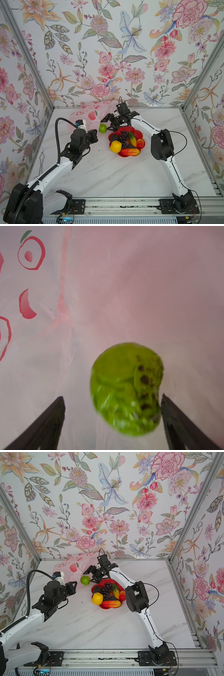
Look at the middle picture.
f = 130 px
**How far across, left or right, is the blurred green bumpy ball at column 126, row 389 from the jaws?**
Right: 1.2 cm.

